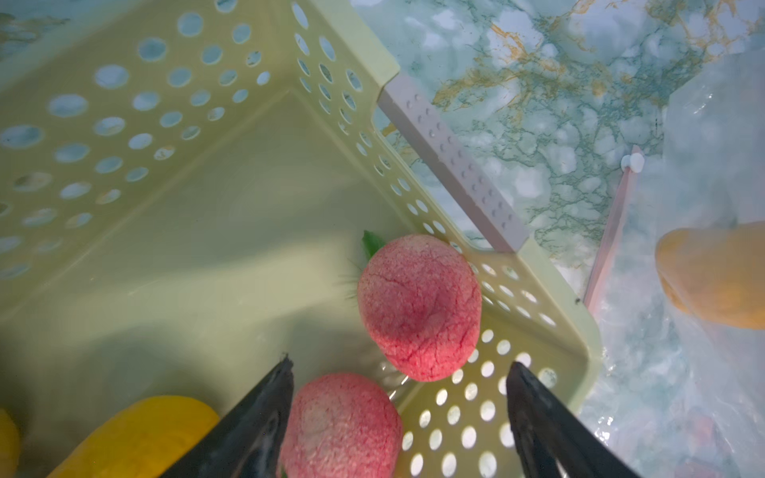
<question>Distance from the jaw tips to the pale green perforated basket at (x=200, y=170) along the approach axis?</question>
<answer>I'd say 0.089 m.</answer>
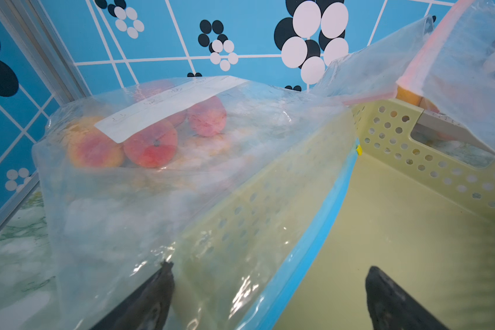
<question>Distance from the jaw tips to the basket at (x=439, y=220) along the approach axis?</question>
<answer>I'd say 0.116 m.</answer>
